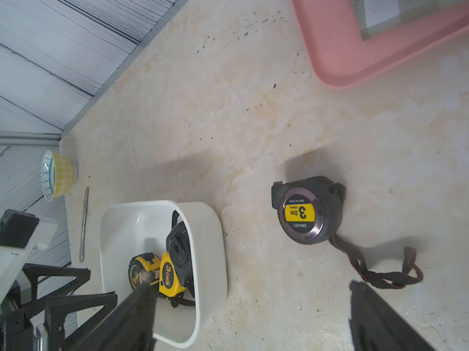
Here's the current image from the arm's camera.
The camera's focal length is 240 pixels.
The straight-line distance between the gripper tips and the pink tray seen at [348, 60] is 21.2 centimetres.
The straight-line distance between the gripper tips and the white storage box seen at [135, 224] is 41.2 centimetres.
